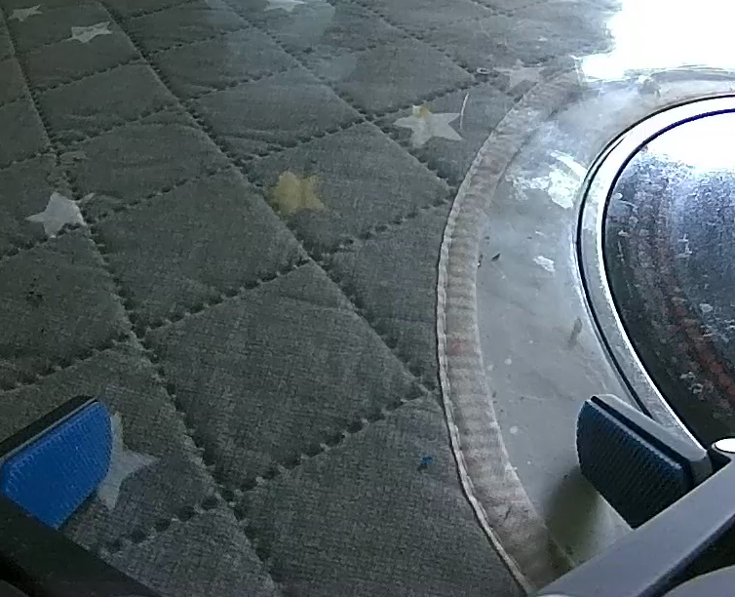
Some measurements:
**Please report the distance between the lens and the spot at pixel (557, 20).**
I'd say 33.2 cm.

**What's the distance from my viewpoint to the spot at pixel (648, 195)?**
The spot at pixel (648, 195) sits about 23.1 cm away.

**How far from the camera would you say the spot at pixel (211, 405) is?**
It's 16.8 cm away.

